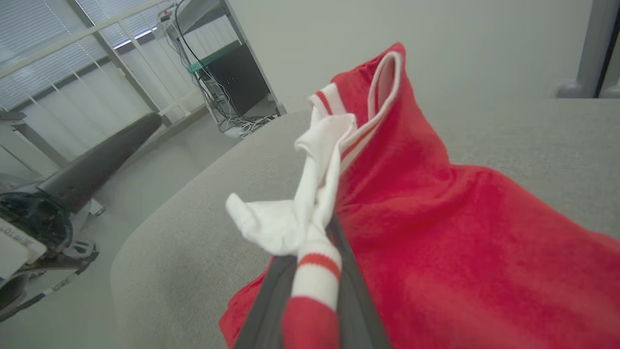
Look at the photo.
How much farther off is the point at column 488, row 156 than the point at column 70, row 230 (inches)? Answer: 3.3 inches
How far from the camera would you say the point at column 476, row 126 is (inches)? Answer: 10.5 inches
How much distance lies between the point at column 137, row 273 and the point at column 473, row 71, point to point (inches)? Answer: 30.1 inches
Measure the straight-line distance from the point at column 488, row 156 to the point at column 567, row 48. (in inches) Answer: 16.9 inches
